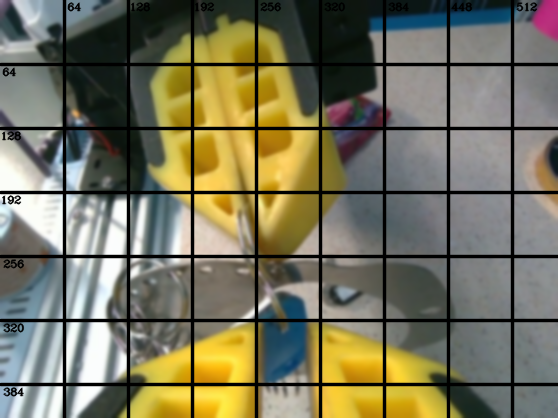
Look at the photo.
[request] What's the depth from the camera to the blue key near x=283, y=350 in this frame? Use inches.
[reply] 4.1 inches
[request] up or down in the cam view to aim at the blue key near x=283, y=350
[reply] down
